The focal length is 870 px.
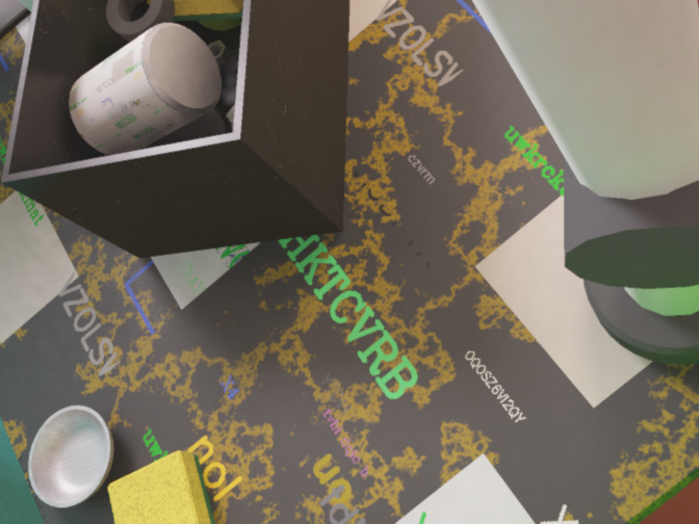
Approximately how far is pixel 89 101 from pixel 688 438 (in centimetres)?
50.1

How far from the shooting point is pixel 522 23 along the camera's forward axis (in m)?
0.277

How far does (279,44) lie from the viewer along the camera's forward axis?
643 millimetres

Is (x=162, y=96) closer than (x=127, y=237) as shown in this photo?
Yes

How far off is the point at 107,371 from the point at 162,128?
22.5 cm

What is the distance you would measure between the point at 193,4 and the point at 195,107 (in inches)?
4.76

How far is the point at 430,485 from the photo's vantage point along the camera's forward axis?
0.620m

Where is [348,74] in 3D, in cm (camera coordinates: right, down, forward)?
(0.0, -16.5, 76.8)

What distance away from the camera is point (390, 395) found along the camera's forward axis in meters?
0.654

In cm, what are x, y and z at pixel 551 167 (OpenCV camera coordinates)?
(15.4, -7.2, 66.3)

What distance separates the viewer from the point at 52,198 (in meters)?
0.669

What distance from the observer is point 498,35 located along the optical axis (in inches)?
11.90

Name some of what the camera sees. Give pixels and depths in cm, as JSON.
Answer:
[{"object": "nut", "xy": [222, 54], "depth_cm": 81.6}, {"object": "bowl", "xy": [71, 456], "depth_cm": 74.5}, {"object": "can", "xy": [146, 90], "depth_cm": 64.7}]

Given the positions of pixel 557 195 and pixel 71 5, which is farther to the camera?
pixel 71 5

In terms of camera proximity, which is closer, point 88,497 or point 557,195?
point 557,195

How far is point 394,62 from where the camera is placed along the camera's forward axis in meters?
0.752

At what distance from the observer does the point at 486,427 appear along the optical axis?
0.618 m

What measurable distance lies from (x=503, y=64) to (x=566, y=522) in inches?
14.12
